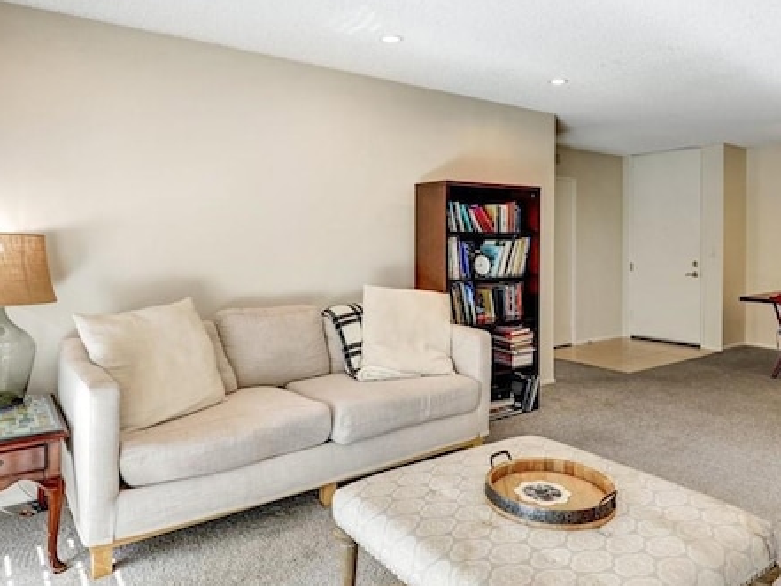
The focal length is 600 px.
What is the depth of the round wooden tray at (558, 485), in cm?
179.7
